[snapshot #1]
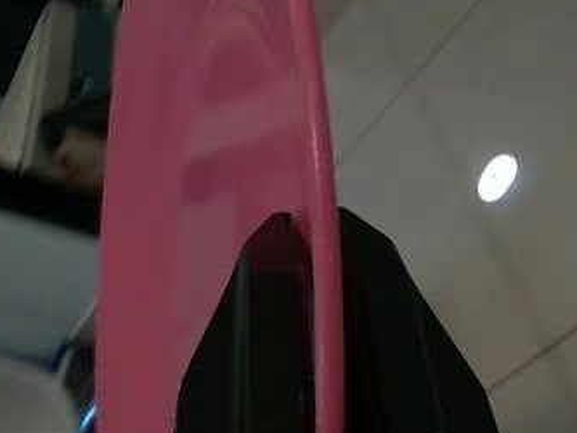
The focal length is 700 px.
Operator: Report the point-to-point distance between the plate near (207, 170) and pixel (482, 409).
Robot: Around 0.11 m, point to point.
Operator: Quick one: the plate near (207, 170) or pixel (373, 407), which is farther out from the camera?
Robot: The plate near (207, 170), I'd say.
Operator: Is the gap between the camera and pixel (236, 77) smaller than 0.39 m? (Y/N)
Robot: Y
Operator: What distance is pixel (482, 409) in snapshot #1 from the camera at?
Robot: Close to 0.07 m.
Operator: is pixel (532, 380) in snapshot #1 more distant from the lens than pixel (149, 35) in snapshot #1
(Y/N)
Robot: Y
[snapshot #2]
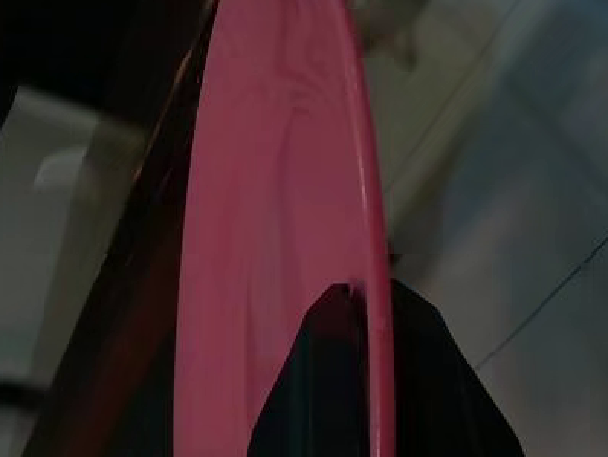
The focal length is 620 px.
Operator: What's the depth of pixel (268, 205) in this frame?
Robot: Around 0.18 m.
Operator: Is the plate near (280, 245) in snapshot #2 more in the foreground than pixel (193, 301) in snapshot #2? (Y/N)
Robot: Y
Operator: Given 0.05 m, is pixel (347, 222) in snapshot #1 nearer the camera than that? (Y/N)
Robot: N
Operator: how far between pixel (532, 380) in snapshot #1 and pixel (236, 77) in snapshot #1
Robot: Roughly 0.87 m.
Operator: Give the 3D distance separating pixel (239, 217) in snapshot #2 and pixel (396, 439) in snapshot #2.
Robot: They're about 0.13 m apart.
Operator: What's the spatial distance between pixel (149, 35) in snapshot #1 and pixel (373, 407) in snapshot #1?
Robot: Roughly 0.15 m.
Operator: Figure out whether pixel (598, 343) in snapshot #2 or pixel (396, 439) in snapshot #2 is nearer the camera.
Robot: Pixel (396, 439) in snapshot #2 is closest.
